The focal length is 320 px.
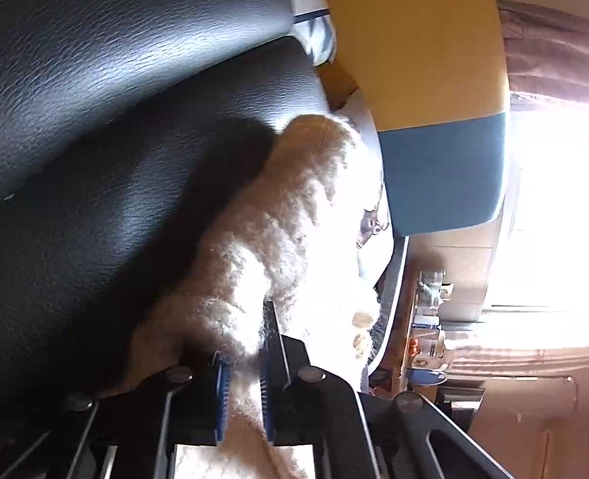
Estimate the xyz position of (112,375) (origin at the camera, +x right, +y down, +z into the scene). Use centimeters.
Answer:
(-6.0, 4.8, 9.2)

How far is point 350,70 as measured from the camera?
0.693 meters

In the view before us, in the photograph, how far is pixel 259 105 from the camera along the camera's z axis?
176 millimetres

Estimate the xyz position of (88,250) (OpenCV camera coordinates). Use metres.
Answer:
(-0.064, 0.004, 0.087)

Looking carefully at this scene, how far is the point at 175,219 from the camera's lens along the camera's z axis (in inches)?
4.81

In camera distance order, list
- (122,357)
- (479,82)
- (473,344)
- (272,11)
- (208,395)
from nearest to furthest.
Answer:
(208,395) < (122,357) < (272,11) < (479,82) < (473,344)

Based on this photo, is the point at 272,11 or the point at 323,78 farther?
the point at 323,78

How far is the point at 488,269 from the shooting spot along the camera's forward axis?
136.2 cm

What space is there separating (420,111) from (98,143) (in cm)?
80.4

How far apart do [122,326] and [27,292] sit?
3.7 centimetres

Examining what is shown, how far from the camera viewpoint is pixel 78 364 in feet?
0.271

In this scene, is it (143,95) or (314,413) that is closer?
(314,413)

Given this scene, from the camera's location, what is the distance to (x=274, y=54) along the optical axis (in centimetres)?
19.5

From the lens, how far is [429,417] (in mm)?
66

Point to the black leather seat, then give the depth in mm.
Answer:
[51,78], 66 mm

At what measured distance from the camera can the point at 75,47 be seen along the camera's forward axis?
0.071 meters

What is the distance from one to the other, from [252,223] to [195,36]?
0.090 m

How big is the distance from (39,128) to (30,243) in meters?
0.034
